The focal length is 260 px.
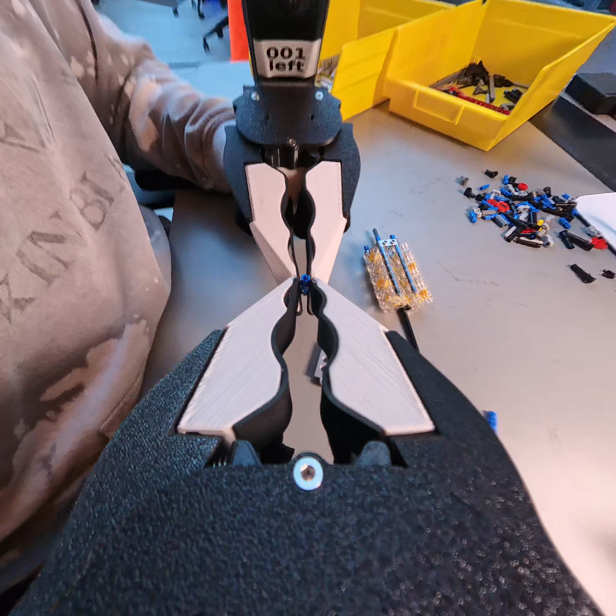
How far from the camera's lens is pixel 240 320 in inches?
4.06

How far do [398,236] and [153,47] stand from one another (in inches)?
146.48

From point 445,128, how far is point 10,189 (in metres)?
0.514

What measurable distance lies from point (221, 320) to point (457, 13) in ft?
2.114

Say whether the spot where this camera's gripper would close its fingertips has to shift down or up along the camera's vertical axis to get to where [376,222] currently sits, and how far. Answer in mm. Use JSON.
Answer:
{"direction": "up", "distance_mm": 90}

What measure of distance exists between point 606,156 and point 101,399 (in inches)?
27.57

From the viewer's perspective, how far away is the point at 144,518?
4.5cm

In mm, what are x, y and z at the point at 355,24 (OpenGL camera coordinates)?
(102, 603, -549)

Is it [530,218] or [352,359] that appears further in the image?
[530,218]

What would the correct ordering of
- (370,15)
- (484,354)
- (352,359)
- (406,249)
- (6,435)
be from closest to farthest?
1. (352,359)
2. (6,435)
3. (484,354)
4. (406,249)
5. (370,15)

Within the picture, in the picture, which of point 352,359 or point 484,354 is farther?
point 484,354

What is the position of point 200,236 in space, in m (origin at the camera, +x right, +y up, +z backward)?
(-0.127, 0.085, -0.307)

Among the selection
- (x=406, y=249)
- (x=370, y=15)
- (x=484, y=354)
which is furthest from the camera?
(x=370, y=15)

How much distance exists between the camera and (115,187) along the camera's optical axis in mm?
217

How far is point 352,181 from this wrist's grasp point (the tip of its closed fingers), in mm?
79

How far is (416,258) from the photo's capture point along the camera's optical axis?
0.289 m

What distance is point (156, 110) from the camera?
28.2cm

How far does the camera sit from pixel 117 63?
0.892 ft

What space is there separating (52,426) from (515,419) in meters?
0.344

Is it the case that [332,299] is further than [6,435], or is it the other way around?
[6,435]

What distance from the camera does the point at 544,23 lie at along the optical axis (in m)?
0.445

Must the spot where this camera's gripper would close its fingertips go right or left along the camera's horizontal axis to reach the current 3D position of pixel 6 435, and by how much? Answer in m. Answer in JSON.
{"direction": "left", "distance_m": 0.184}

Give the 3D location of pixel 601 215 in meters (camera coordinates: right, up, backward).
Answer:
(0.359, 0.114, -0.317)

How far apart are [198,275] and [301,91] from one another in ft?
0.617

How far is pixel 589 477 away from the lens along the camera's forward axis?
18.4 cm

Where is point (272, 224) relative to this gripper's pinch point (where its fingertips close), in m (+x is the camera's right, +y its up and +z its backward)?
(-0.023, 0.038, -0.011)

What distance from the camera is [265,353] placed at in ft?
0.283
